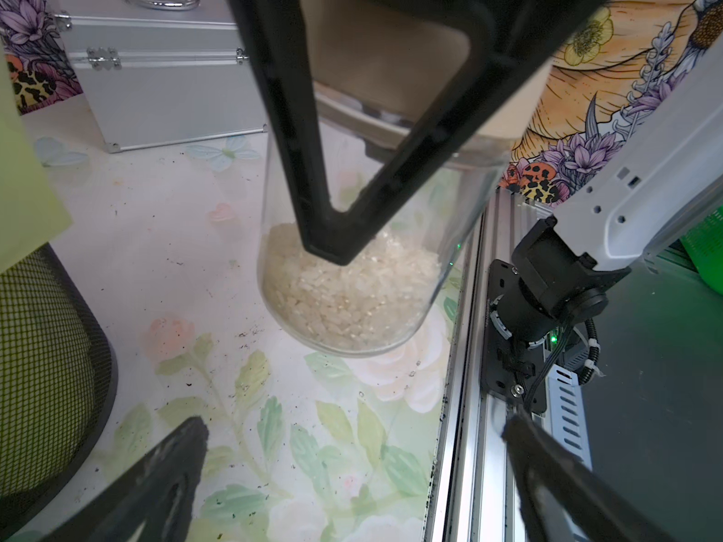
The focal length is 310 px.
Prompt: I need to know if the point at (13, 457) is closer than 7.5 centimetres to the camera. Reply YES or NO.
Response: NO

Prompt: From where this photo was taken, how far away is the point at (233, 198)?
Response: ~43.2 centimetres

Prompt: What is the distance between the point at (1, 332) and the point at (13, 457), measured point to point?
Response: ~7.9 centimetres

